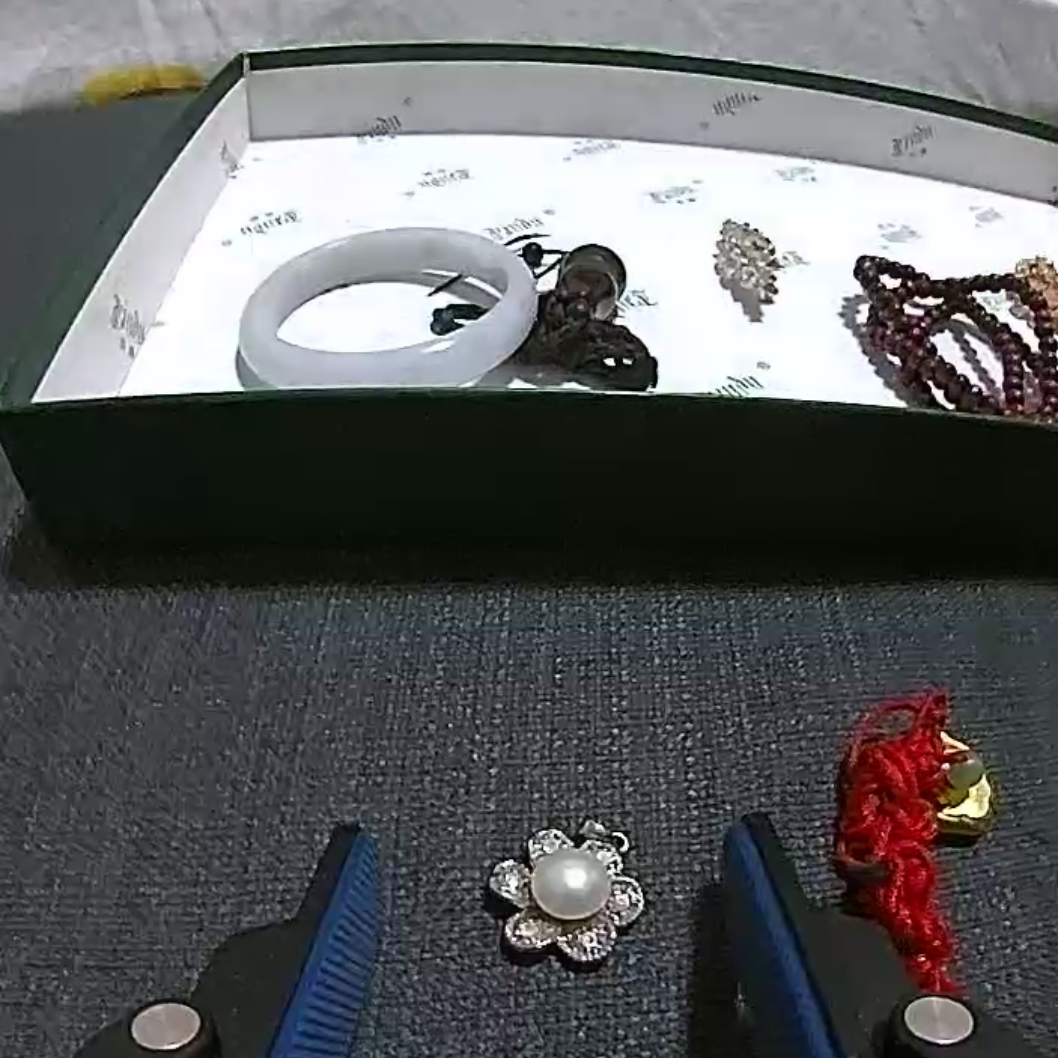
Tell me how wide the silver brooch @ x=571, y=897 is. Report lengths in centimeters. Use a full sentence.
The estimated width of the silver brooch @ x=571, y=897 is 1.8 cm.
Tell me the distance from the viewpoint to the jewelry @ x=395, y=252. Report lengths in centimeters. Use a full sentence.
The jewelry @ x=395, y=252 has a depth from the camera of 22.1 cm.
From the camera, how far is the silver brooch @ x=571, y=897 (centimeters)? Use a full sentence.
Seen from the camera, the silver brooch @ x=571, y=897 lies at a depth of 12.2 cm.
